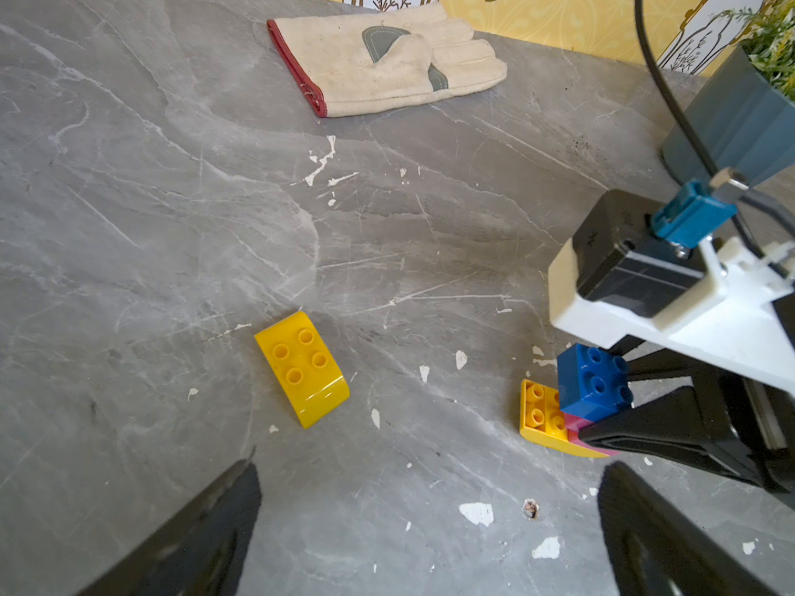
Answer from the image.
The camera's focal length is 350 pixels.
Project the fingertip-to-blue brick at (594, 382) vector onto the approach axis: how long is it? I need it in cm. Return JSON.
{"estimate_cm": 8.5}
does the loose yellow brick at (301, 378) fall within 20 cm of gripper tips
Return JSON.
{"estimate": true}
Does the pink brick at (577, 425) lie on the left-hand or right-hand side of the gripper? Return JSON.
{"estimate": "right"}
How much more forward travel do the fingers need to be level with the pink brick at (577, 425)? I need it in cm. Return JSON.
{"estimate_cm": 8.8}
